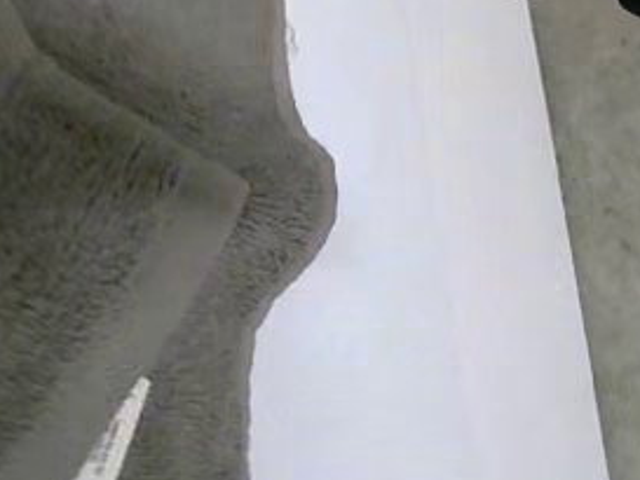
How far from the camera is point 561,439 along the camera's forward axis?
0.52 meters

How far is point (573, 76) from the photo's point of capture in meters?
0.59

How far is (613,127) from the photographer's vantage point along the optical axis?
57.5 cm

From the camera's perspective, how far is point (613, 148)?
22.66 inches

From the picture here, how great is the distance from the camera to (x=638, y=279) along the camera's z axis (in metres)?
0.57

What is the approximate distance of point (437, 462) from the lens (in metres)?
0.40

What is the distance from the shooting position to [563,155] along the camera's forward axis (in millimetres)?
590

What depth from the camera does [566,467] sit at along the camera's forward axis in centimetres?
51.8
